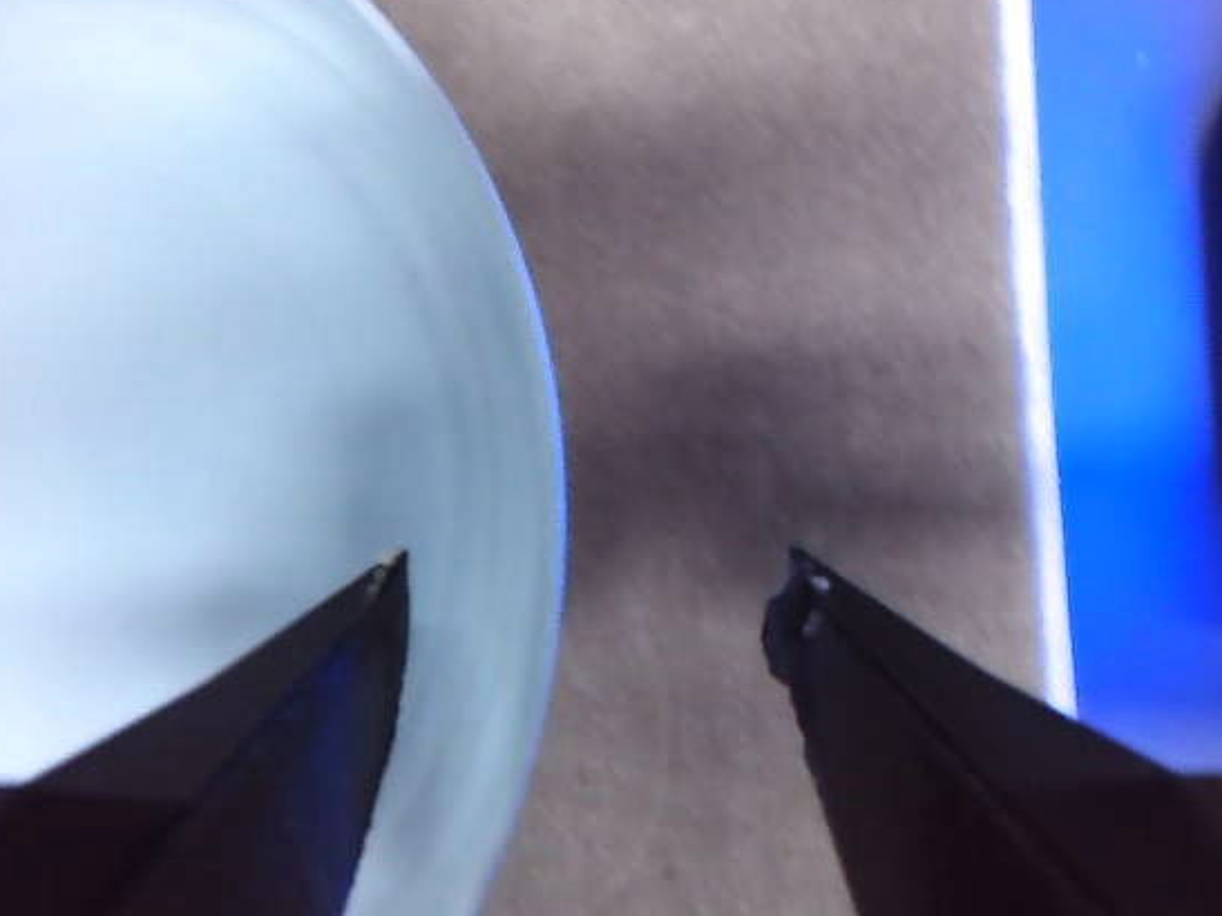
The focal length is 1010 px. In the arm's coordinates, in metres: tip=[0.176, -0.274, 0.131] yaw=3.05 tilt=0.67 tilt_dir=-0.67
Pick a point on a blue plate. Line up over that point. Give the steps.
Blue plate: at (157, 358)
Where the gripper would land: (908, 507)
Error right in the image ≈ -0.110 m
Error up in the image ≈ 0.034 m
Image right, in the arm's axes = (cos(yaw), sin(yaw)) = (cos(3.05), sin(3.05)) = (-0.996, 0.091)
Image up, in the arm's axes = (-sin(yaw), cos(yaw)) = (-0.091, -0.996)
Move = error right · image right + error up · image up = -0.110 · (-0.996, 0.091) + 0.034 · (-0.091, -0.996) = (0.106, -0.044) m
Goal = tip + move = (0.176, -0.274) + (0.106, -0.044) = (0.282, -0.318) m
Distance to move = √(0.106² + (-0.044)²) = 0.115 m
Lined up already (within 0.02 m)? 0.115 ≥ 0.02, so no
